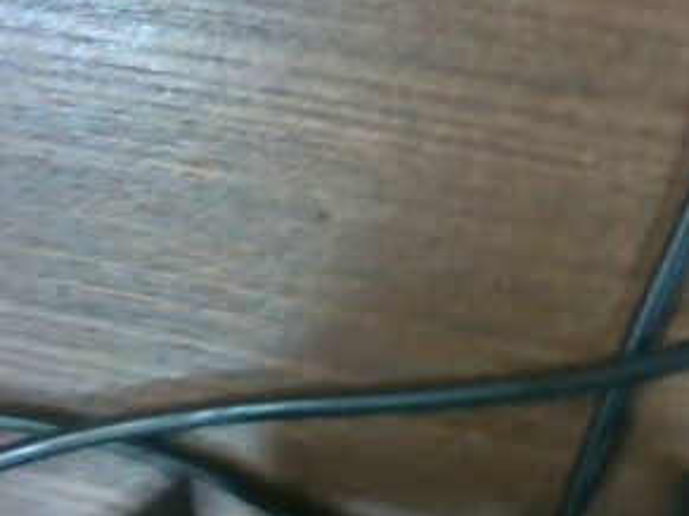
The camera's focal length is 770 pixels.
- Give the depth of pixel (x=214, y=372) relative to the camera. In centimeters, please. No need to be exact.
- 11 cm
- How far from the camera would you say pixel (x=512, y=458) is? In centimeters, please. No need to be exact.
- 10 cm
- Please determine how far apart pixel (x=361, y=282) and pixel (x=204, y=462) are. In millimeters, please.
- 35 mm
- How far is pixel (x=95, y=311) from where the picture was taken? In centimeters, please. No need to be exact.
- 11 cm
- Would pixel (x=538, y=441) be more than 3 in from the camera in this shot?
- yes
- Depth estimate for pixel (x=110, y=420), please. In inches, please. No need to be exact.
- 4 in
